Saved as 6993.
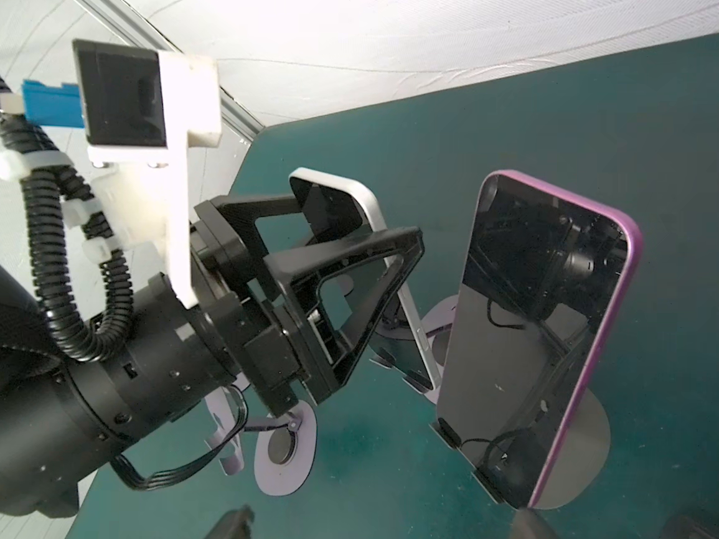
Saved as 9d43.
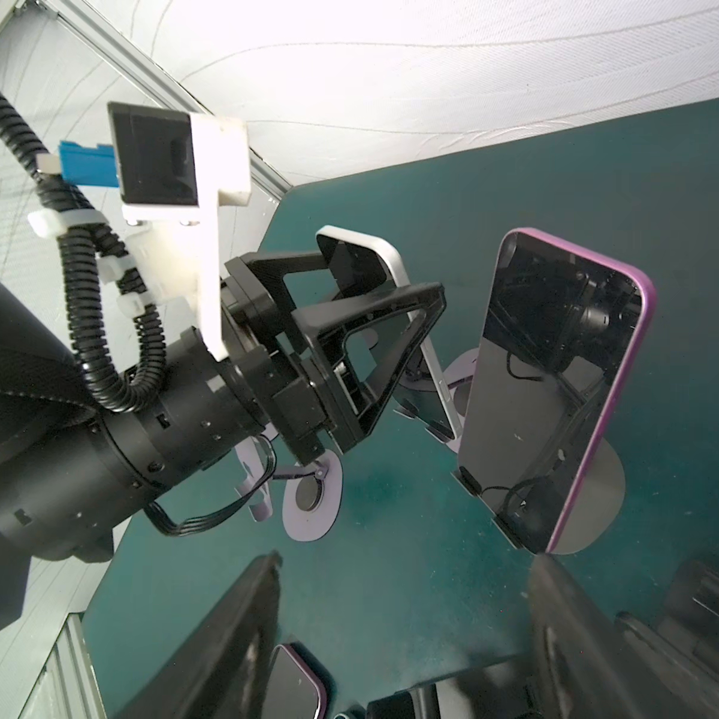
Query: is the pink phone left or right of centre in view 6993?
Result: right
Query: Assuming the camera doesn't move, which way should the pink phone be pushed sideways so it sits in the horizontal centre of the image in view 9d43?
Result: left
